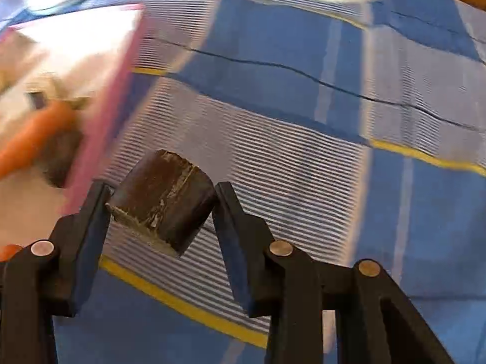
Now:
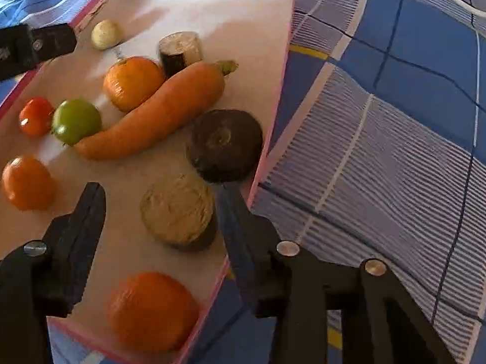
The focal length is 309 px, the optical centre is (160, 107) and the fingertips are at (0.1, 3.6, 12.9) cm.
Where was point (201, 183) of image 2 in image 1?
[56, 189]
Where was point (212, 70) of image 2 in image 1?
[62, 101]
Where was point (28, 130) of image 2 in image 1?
out of view
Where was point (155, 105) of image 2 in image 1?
[22, 134]
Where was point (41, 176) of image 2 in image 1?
out of view
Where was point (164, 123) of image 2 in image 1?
[27, 145]
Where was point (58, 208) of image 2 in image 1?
out of view
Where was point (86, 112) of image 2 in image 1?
out of view
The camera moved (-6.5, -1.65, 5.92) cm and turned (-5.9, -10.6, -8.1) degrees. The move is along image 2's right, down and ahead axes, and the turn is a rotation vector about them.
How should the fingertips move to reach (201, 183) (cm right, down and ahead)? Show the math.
Match in image 1: (56, 189)
Lens distortion: too large to triangulate
Depth ≈ 14.2 cm
Right of the camera = (x - centre x) · depth / focal length = (201 - 160) · 14.2 / 309 = 1.9 cm
Down from the camera = (y - centre y) · depth / focal length = (183 - 107) · 14.2 / 309 = 3.5 cm
From the fingertips = (right, down, depth) - fingertips = (1.9, 3.5, 14.2) - (0.1, 3.6, 12.9) = (1.8, -0.1, 1.3) cm
Between the fingers? maybe
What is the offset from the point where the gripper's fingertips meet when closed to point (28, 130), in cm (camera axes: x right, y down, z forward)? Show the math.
Match in image 1: out of view, so can't triangulate
Depth ≈ 21.5 cm
Right of the camera ≈ -9.9 cm
Down from the camera ≈ 1.7 cm
From the fingertips = (right, down, depth) - fingertips = (-9.9, 1.7, 21.5) - (0.1, 3.6, 12.9) = (-10.0, -1.9, 8.6) cm
Between the fingers? no
